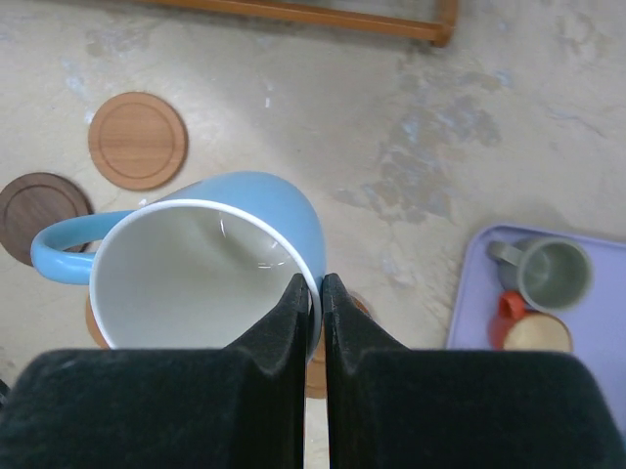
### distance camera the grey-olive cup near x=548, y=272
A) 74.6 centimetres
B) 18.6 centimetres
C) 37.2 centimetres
C

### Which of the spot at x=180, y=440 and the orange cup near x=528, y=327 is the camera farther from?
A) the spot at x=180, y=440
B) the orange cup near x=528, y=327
B

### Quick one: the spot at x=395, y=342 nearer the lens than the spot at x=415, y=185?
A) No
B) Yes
B

